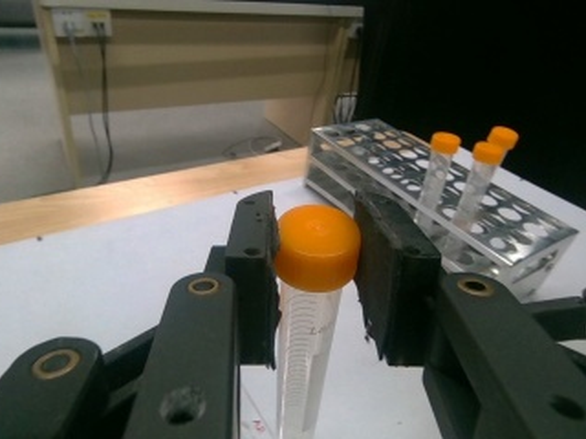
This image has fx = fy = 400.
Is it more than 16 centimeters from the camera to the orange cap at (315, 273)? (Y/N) N.
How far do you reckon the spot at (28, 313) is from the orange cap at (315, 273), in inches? 11
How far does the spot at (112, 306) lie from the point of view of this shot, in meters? 0.30
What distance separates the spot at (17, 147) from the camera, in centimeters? 183
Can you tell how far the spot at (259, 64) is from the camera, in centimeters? 162
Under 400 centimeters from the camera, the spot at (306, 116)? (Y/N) Y.
